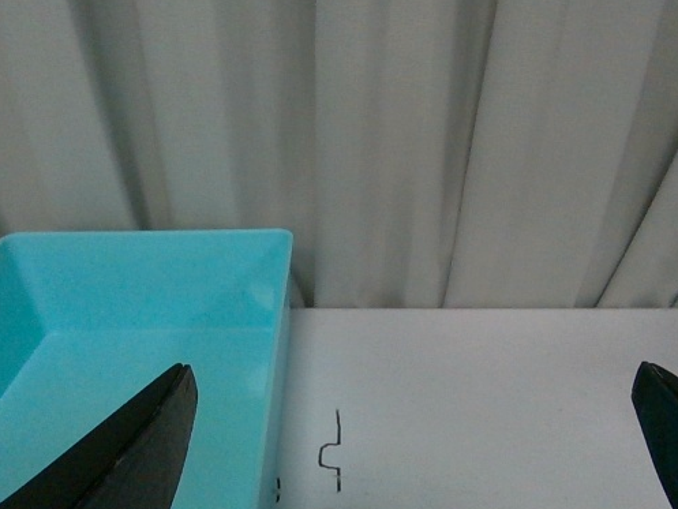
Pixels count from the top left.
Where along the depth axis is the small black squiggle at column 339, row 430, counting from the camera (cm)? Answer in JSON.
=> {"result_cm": 41.0}
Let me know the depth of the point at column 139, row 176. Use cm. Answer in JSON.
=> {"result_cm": 46.8}
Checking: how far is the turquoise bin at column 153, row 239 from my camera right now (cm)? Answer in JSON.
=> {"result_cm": 45.6}
